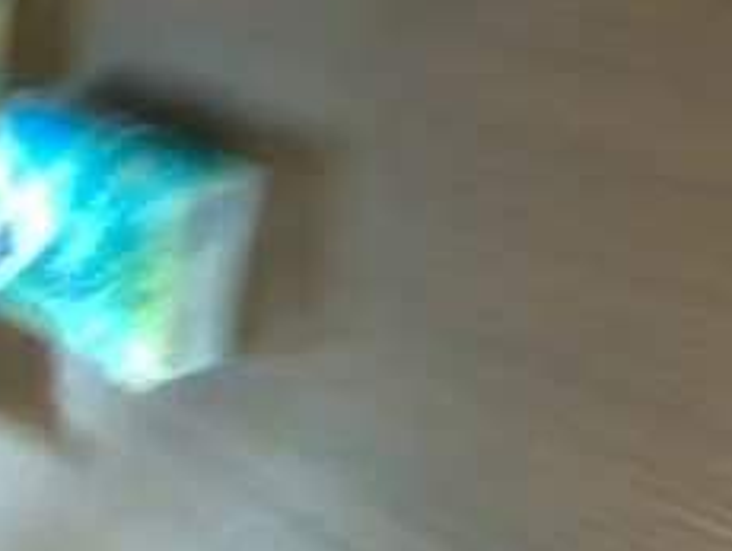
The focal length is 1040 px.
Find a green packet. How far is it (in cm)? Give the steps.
Location: (119, 205)
Edge pixels: (85, 355), (130, 120)
Apparent span = √((130 - 85)² + (355 - 120)²) = 239 px
Actual span ≈ 6.0 cm
Distance from the camera = focal length · actual span / apparent span = 1040 · 6.0 / 239 = 26.1 cm
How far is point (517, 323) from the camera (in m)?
0.214
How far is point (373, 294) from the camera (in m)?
0.236
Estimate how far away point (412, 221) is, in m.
0.226
